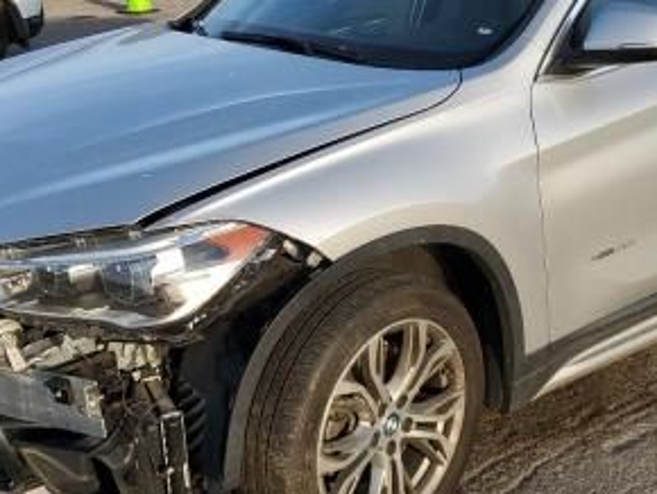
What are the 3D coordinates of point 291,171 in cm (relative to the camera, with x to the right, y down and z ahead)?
(-9, -18, 280)

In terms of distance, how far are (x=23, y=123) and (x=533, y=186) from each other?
1397 mm

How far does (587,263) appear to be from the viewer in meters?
3.34

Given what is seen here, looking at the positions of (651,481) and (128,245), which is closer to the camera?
(128,245)

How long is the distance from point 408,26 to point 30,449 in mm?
1681

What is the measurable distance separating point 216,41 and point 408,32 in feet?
2.31

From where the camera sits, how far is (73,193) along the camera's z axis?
9.22 feet

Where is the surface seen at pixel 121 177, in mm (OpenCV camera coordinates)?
(-483, -164, 2821)

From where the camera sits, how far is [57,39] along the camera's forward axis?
11866 millimetres

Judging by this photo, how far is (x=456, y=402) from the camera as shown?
10.4 ft

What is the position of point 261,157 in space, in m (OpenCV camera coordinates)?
(-0.16, -0.21, 2.84)

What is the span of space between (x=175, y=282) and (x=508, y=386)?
1077 mm

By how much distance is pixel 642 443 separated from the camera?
3679mm

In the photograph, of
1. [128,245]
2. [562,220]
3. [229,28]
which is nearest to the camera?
[128,245]

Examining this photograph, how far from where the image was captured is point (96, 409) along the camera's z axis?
2742 mm

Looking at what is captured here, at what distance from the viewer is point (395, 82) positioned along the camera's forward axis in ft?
10.5

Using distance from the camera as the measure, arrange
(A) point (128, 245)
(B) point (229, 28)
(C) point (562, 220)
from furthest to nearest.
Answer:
1. (B) point (229, 28)
2. (C) point (562, 220)
3. (A) point (128, 245)

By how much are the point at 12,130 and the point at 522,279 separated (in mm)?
1432

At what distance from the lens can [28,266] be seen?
2747mm

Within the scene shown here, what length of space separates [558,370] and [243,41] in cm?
147

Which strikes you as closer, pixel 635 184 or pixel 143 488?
pixel 143 488

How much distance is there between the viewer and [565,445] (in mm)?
3682

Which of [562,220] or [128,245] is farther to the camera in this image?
[562,220]
